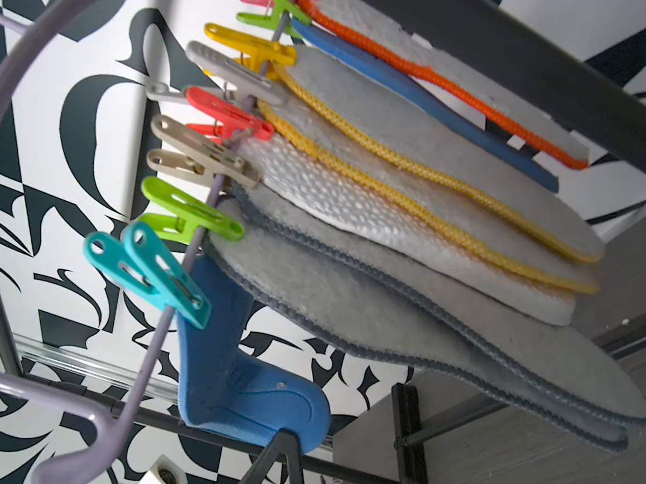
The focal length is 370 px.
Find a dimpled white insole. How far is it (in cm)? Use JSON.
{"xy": [299, 179], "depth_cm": 19.3}
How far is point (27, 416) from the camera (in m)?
0.84
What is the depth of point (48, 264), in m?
0.71
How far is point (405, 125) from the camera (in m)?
0.21
